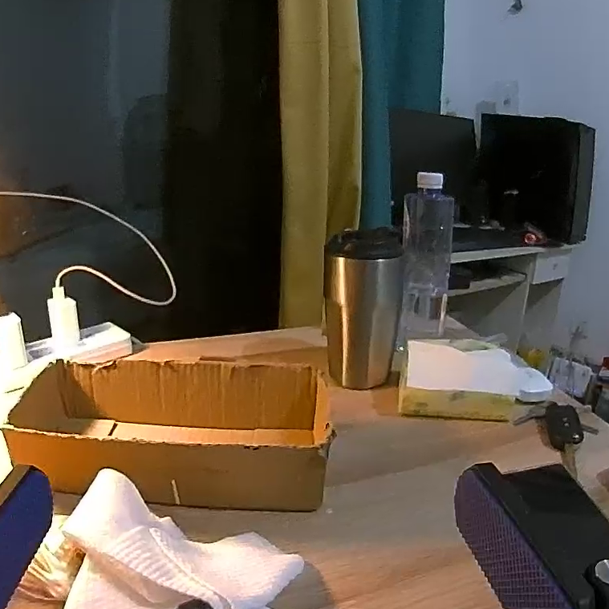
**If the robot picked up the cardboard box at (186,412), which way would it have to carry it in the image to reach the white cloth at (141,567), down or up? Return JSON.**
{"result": "down"}

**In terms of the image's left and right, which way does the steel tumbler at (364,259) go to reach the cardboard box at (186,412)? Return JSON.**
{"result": "left"}

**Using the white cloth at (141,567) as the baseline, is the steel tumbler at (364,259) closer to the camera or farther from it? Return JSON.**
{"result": "farther"}

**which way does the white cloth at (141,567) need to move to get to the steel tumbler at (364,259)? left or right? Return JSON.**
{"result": "right"}

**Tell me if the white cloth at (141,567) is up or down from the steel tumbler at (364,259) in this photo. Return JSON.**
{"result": "down"}

